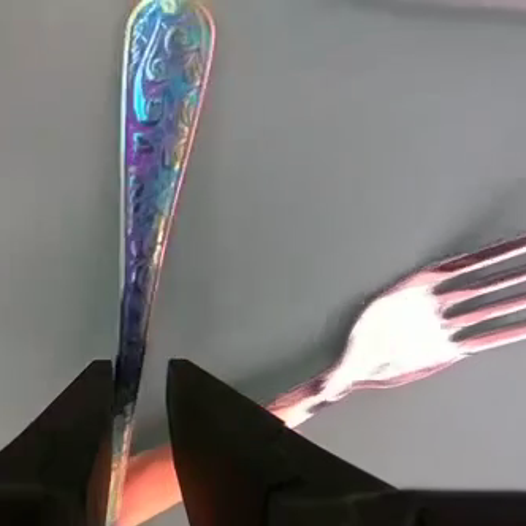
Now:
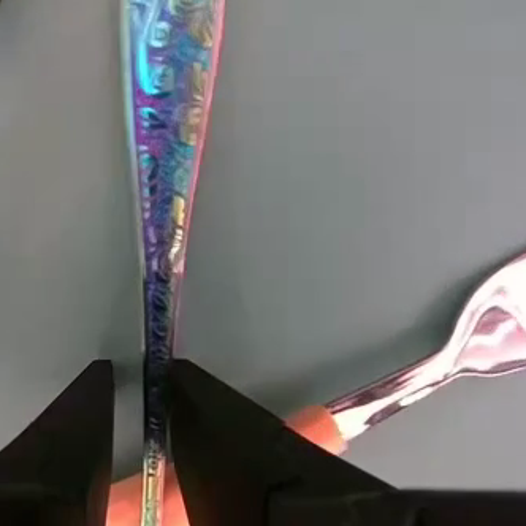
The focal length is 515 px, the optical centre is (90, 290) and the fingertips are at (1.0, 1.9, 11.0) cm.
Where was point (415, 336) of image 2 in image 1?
[314, 352]
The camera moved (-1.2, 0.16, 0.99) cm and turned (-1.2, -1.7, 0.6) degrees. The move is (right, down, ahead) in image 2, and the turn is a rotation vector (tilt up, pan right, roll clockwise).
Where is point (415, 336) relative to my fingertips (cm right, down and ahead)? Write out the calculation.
Match in image 1: (314, 352)
Lens distortion: small
Corrected for the turn = (314, 352) rotated by (1.2, 1.7, -0.6) degrees = (332, 339)
Parallax in x = 332 - 415 = -83 px
Pixels from centre = 332 - 90 = 242 px
Depth = (focal length * move right - pixels from centre * move ahead) / parallax = (515 * (-1.2) - 242 * 0.99) / (-83) = (-618 - 239.58) / (-83) = -857.58 / (-83) = 10.3 cm
Right of the camera = (x - centre x) * depth / focal length = (415 - 90) * 10.3 / 515 = 6.5 cm
Down from the camera = (y - centre y) * depth / focal length = (336 - 290) * 10.3 / 515 = 0.9 cm
From the fingertips = (right, down, depth) - fingertips = (6.5, 0.9, 10.3) - (1.0, 1.9, 11.0) = (5.5, -1.0, -0.7) cm
Is that point where the fingertips would close? no
